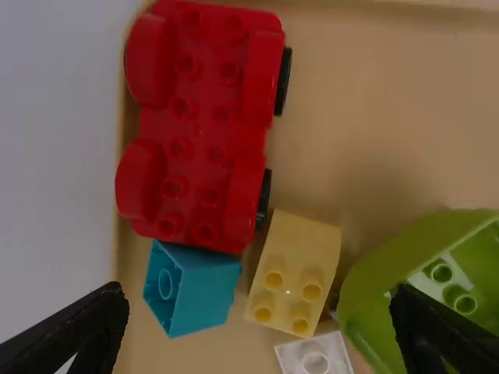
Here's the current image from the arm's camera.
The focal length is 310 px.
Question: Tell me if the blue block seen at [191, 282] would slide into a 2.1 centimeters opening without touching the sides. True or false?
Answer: false

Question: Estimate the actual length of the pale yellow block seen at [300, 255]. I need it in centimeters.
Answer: close to 5.0 centimeters

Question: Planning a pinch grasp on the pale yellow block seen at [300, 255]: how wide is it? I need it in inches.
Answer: That'd be about 1.3 inches.

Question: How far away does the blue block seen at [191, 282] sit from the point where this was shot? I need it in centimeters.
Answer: The blue block seen at [191, 282] sits about 12.4 centimeters away.

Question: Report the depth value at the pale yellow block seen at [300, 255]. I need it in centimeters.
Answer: Maybe 12.9 centimeters.

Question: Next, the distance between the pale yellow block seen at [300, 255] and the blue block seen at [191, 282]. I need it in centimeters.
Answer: roughly 4.7 centimeters

